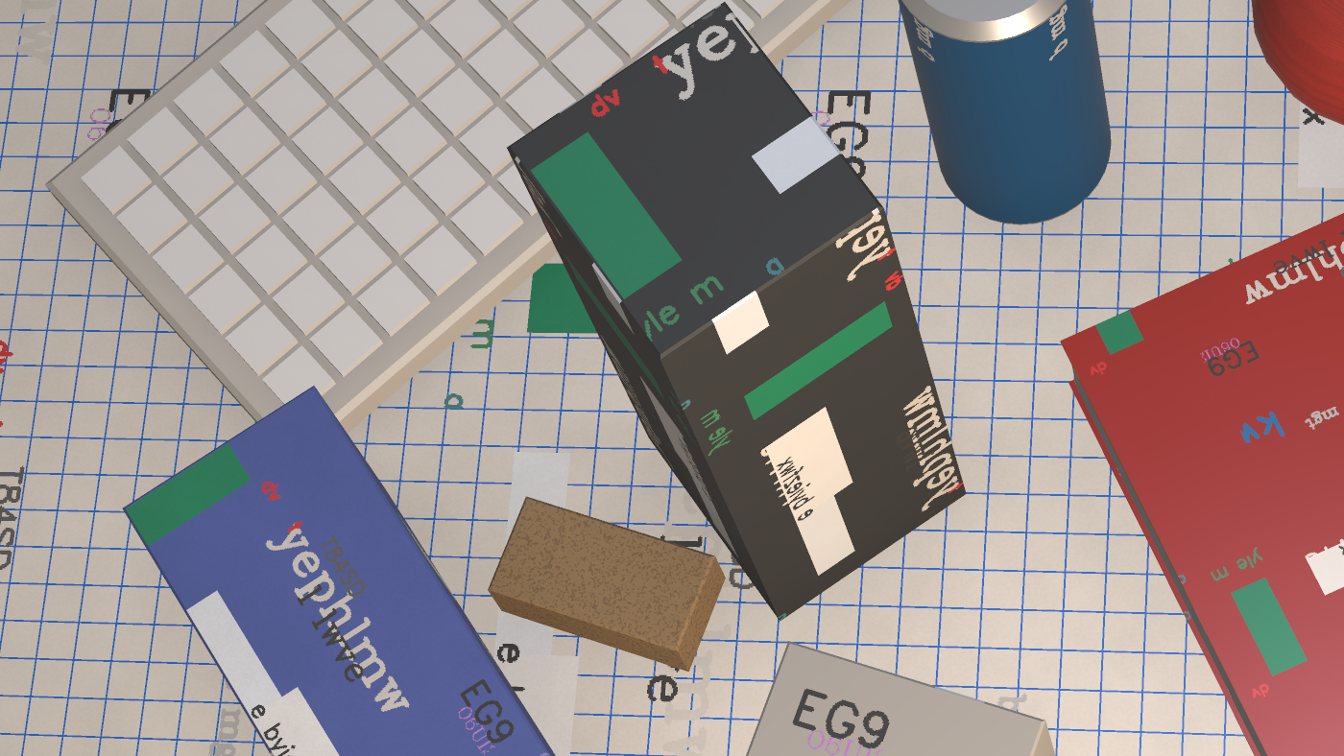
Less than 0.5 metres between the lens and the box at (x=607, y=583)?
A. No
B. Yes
A
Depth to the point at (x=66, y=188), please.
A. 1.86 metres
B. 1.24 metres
B
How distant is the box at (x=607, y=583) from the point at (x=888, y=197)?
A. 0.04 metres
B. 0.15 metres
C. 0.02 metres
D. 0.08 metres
B
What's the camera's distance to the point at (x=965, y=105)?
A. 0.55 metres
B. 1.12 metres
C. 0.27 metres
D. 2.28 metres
B
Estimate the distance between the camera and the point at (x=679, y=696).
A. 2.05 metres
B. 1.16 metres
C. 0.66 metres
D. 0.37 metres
B
